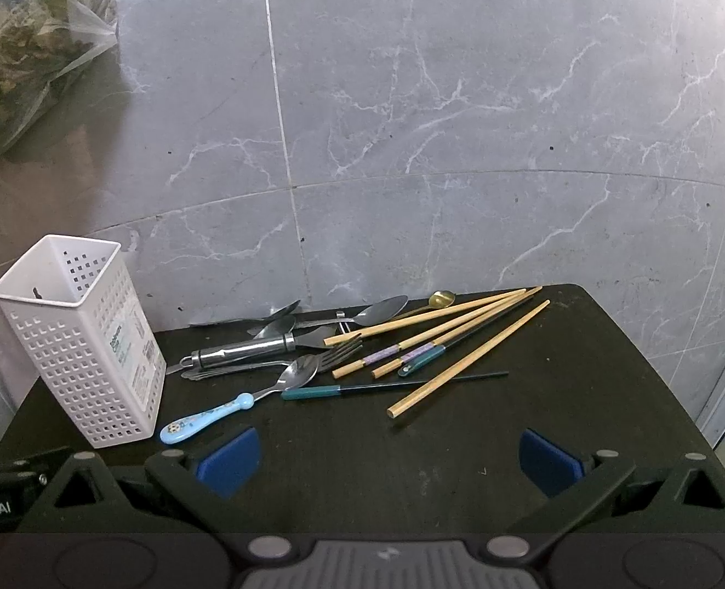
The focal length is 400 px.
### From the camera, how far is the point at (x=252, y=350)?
36.7 centimeters

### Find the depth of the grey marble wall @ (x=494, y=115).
33.8 centimeters

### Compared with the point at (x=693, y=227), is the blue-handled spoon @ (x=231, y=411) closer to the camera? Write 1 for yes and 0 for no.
1

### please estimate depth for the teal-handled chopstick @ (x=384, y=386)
32.0 centimeters

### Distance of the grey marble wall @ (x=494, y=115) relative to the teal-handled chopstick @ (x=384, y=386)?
26.4 centimeters

